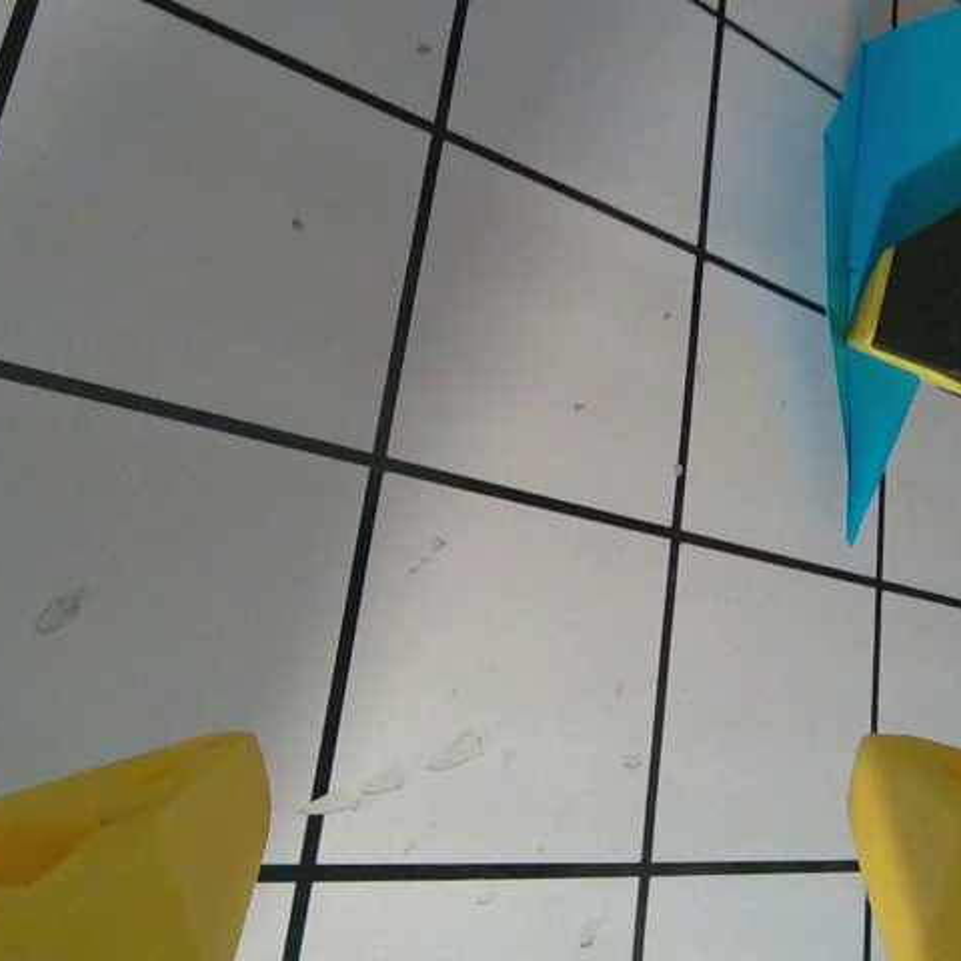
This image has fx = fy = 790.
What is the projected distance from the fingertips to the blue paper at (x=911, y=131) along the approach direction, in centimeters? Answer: 24.6 centimeters
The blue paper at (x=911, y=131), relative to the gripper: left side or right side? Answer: Right
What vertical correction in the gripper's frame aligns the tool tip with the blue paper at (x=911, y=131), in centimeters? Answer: Up 6.1 centimeters
